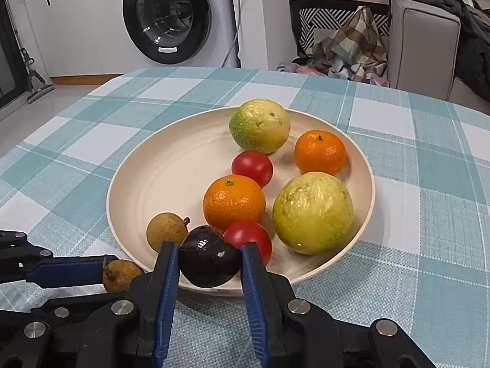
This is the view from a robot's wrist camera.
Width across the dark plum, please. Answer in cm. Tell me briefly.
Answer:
Something like 2.5 cm.
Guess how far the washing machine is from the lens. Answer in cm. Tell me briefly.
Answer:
About 135.0 cm from the camera.
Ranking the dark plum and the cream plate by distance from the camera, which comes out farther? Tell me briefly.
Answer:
The cream plate sits farther back.
